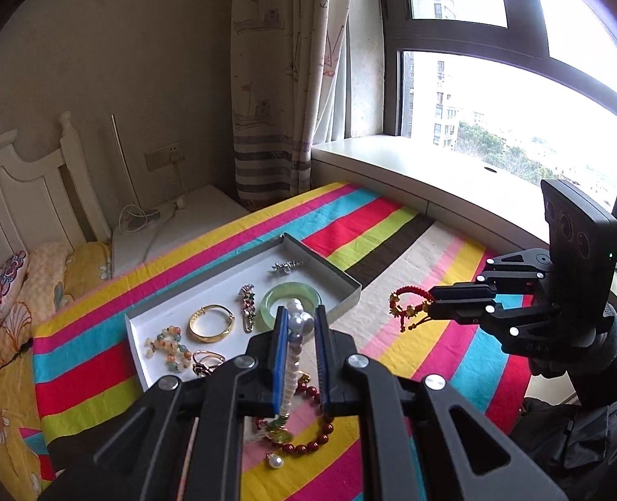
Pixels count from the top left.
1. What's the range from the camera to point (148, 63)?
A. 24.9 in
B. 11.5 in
A. 24.9 in
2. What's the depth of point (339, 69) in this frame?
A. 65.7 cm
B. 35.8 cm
A. 65.7 cm
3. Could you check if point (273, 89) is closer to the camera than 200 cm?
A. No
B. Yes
B. Yes
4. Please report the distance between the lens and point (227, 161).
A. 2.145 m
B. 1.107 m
B. 1.107 m
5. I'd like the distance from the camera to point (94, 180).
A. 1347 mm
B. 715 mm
B. 715 mm
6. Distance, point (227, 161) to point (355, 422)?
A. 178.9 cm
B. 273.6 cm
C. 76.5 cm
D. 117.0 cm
D. 117.0 cm
